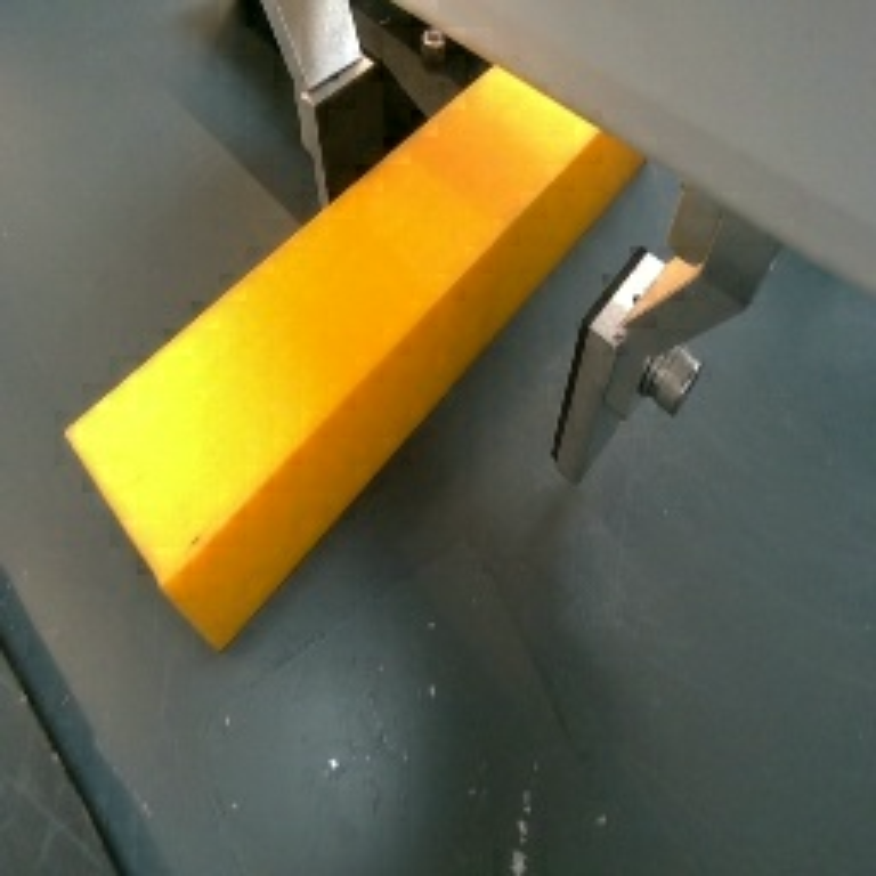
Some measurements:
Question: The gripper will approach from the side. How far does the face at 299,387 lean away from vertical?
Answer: 90 deg

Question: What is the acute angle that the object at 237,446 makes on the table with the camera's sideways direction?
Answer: 47 deg

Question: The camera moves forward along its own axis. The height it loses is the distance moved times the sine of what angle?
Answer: 59 deg

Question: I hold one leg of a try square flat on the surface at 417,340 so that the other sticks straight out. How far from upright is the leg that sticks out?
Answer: 89 deg

